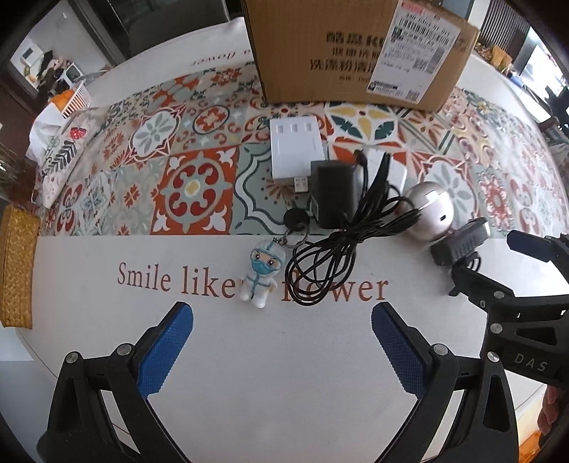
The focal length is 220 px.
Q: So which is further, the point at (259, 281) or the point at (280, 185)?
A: The point at (280, 185).
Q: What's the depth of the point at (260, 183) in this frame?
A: 0.206 meters.
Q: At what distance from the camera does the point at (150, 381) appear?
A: 0.059 meters.
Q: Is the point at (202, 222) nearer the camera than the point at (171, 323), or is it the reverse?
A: The point at (171, 323).
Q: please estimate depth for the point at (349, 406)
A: 0.150 meters.
